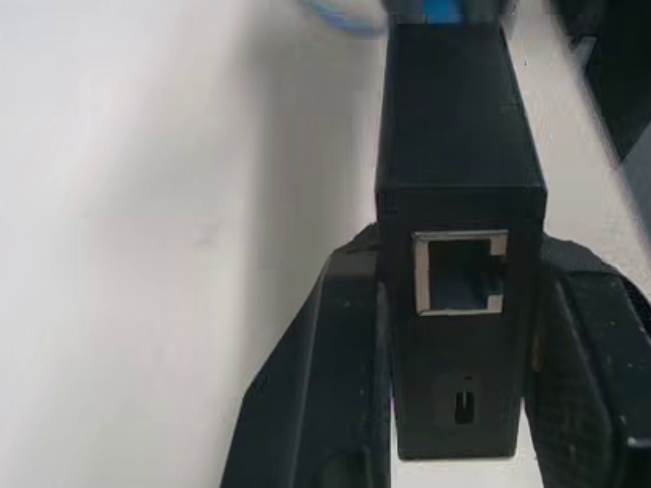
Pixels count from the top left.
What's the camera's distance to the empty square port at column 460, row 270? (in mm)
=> I'd estimate 76mm.
